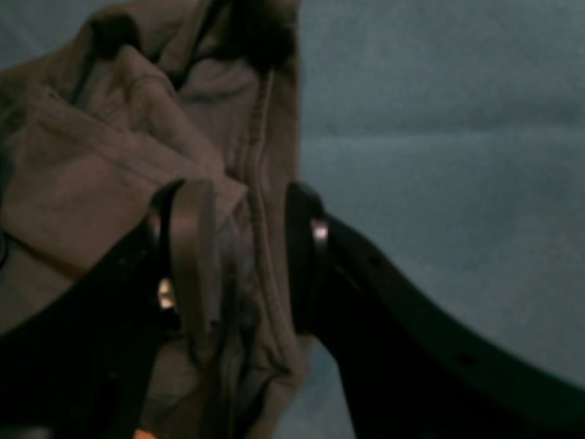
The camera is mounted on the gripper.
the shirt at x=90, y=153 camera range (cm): 14.7
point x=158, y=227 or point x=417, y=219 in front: point x=158, y=227
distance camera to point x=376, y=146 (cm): 16.6
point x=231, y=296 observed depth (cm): 14.0
